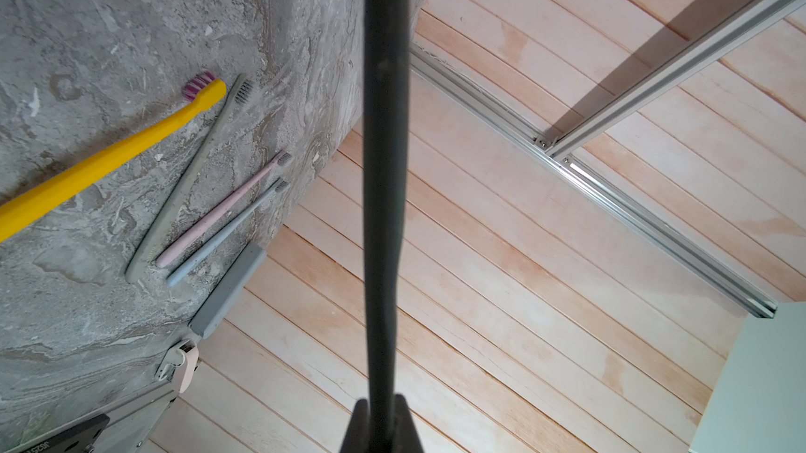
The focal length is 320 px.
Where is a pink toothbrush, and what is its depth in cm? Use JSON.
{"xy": [283, 157], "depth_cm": 37.7}
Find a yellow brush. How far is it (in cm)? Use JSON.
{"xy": [202, 92], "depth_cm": 20.6}
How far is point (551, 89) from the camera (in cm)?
58.4
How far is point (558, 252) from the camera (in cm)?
67.6
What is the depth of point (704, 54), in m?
0.38
